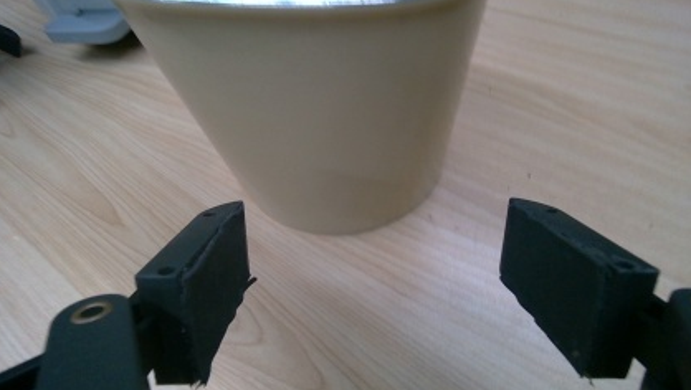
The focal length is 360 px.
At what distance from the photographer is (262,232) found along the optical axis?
207 millimetres

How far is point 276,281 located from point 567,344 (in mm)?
142

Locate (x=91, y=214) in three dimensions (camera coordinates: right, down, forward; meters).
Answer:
(-0.158, 0.012, 0.222)

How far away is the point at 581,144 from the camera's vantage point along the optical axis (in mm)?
225

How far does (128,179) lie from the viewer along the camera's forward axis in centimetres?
23.7

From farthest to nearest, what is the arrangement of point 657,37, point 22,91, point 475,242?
point 22,91 → point 657,37 → point 475,242

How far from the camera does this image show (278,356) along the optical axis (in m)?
0.17

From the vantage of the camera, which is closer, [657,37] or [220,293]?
[220,293]

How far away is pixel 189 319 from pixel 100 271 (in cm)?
17.4

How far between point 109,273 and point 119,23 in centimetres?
22.2

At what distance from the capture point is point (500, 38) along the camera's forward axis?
292 mm

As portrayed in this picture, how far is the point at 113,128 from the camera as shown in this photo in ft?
0.89

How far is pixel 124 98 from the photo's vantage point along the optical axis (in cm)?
29.0

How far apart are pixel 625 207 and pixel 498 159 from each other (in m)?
0.07

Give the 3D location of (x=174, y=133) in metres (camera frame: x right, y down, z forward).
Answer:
(-0.124, -0.045, 0.260)

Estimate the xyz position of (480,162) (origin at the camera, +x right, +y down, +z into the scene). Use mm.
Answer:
(84, -20, 223)

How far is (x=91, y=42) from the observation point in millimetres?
300

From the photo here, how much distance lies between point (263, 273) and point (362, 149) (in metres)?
0.09

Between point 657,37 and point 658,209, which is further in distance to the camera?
point 657,37

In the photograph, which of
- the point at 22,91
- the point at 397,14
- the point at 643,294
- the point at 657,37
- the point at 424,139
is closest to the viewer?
the point at 643,294

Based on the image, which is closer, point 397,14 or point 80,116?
point 397,14

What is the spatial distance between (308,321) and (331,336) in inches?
0.53

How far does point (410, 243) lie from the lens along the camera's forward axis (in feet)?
0.64
